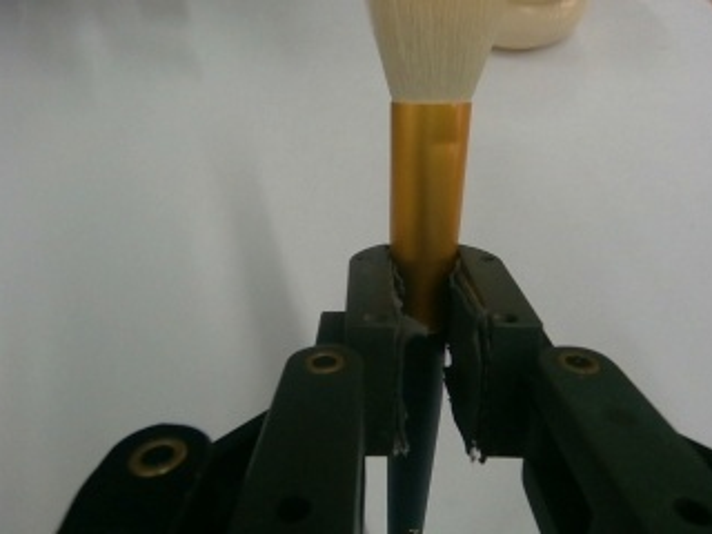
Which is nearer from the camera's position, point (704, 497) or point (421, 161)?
point (704, 497)

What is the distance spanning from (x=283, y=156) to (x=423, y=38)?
7.23 inches

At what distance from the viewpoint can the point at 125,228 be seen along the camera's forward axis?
0.225 metres

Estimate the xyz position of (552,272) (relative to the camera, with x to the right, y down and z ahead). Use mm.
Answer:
(93, 3, 225)

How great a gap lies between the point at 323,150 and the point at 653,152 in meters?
0.187

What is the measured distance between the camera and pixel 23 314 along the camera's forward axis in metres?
0.203

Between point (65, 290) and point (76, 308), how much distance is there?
0.010 meters

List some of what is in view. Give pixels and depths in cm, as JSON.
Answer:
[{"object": "brush", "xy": [430, 167], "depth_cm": 8.5}]

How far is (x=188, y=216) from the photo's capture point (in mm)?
230

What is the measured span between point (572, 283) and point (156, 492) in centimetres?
20.9

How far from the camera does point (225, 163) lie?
247 millimetres

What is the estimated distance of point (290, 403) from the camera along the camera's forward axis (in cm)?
6.3

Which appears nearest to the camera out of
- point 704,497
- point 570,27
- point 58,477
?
point 704,497

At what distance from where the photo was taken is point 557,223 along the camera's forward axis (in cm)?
23.9

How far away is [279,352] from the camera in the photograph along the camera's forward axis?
0.199m

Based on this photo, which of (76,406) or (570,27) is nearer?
(76,406)

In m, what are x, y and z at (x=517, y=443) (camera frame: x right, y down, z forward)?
(0.026, 0.029, 0.078)

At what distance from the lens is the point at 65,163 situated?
0.793ft
